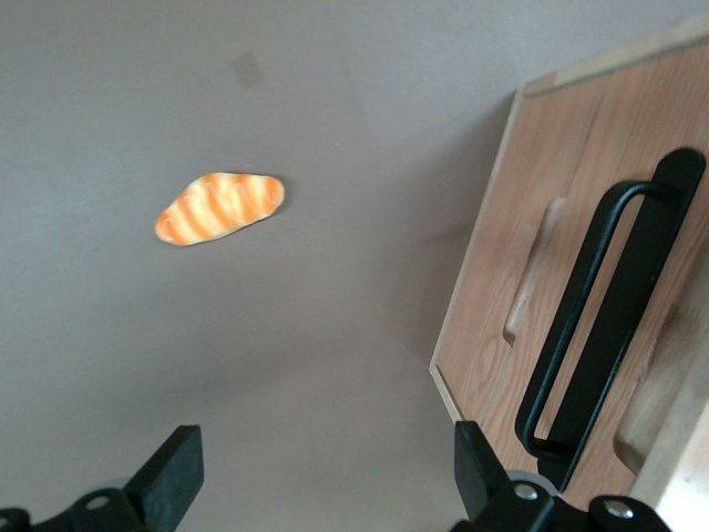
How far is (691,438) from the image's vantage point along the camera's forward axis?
7.19 inches

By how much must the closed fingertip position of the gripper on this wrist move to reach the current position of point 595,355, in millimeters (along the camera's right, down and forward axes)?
(150, -4, 85)

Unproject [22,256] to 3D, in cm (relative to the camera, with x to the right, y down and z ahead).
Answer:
(-36.0, -1.7, 45.9)

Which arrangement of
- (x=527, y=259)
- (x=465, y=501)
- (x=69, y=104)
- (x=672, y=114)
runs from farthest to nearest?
(x=69, y=104)
(x=527, y=259)
(x=672, y=114)
(x=465, y=501)

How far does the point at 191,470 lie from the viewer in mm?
137

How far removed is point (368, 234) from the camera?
479mm

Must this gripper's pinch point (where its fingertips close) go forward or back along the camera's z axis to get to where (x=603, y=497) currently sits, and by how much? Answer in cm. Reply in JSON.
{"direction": "back", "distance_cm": 6.5}

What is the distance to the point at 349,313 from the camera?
501 millimetres

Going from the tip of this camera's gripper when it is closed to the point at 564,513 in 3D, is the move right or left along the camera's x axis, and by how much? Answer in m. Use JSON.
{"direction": "right", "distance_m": 0.060}

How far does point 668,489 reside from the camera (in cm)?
18.8

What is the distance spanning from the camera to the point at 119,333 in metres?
0.488

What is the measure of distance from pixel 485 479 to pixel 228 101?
16.83 inches

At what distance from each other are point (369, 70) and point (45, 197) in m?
0.361

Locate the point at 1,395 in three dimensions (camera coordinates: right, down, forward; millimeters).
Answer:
(-414, 142, 497)

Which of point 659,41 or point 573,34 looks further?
point 573,34

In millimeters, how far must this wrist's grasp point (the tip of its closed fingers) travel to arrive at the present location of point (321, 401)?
382

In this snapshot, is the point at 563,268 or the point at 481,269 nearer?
the point at 563,268

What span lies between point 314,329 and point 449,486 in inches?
11.42

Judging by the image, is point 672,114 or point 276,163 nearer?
point 672,114

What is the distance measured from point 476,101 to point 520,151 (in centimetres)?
7.8

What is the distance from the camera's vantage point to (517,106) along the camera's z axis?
442mm

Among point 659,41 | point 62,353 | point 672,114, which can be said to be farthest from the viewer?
point 62,353

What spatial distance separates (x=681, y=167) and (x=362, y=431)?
44.3cm

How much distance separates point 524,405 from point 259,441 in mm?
383

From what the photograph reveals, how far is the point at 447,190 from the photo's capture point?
473mm

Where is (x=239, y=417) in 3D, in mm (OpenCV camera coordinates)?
(-145, 178, 526)

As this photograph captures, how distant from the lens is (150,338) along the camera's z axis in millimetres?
492
